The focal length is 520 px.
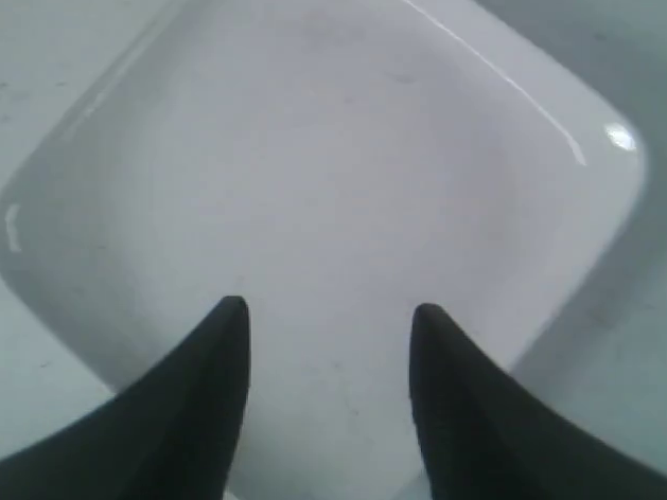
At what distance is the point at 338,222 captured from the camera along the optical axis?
10.60 inches

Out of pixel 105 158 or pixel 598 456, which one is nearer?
pixel 598 456

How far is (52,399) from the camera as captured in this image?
275 mm

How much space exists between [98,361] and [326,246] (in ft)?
0.43

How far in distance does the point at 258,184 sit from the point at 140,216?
6.7 centimetres

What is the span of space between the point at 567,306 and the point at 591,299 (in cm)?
1.1

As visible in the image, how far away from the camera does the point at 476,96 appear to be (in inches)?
10.54

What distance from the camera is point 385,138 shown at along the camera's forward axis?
0.27 metres

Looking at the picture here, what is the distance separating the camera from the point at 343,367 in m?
0.26

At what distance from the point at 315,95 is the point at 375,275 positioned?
0.337ft

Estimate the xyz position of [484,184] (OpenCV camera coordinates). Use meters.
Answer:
(0.076, -0.033, 0.262)

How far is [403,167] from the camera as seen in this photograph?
0.27 m

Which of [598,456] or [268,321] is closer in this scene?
[598,456]

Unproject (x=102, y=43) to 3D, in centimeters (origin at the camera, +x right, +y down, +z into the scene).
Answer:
(-13.3, -11.9, 30.0)

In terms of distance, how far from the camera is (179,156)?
286mm

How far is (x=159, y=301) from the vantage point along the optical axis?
27.7cm

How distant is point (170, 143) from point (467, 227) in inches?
6.53

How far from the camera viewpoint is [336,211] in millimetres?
270

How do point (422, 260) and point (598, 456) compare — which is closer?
point (598, 456)

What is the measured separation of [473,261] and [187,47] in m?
0.20

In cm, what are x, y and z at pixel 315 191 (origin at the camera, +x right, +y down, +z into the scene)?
(-0.9, -3.1, 27.3)
